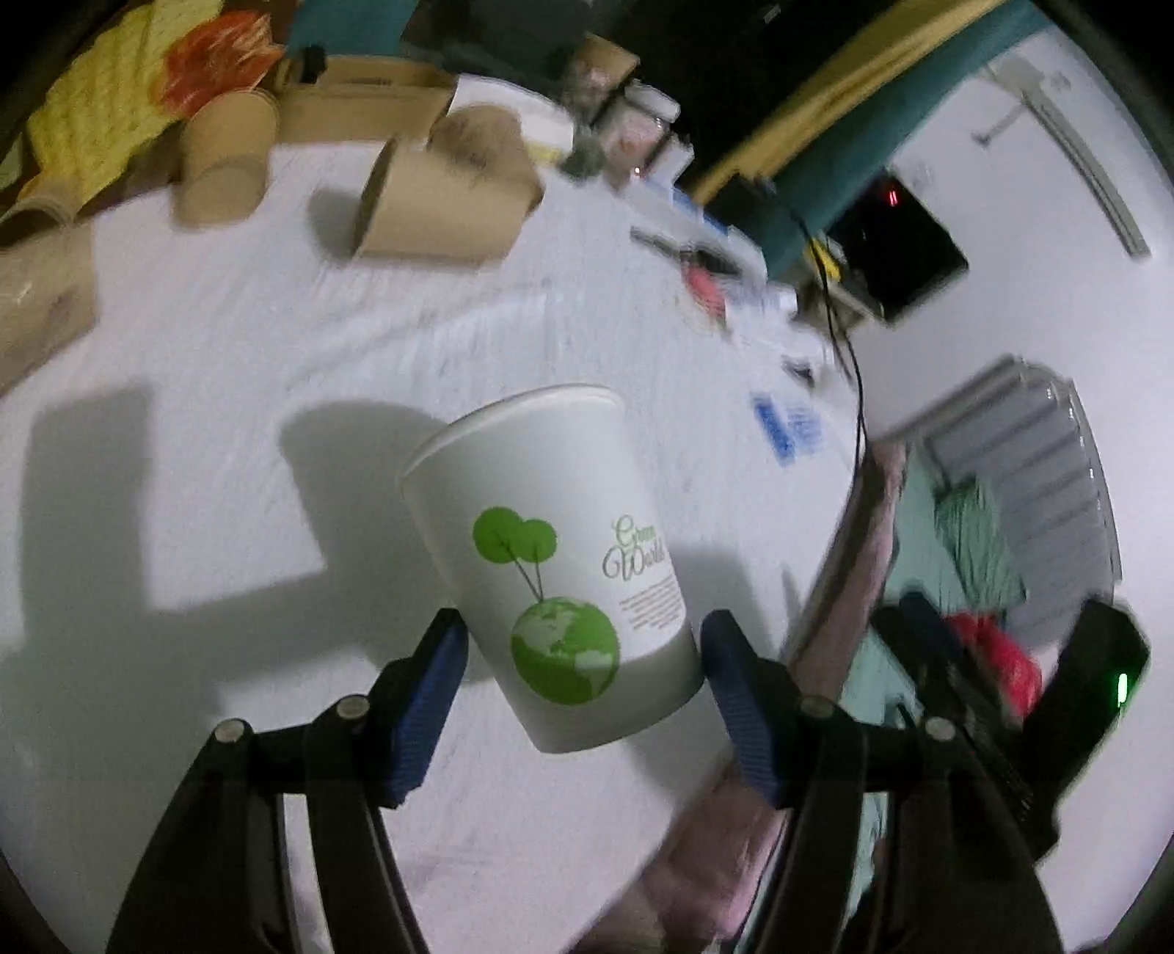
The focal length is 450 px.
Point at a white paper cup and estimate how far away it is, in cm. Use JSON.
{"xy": [562, 569], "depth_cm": 9.4}
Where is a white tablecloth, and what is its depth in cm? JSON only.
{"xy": [221, 382], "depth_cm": 14.2}
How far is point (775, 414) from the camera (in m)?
0.35
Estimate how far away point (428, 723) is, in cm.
8.0
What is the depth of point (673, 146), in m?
0.36
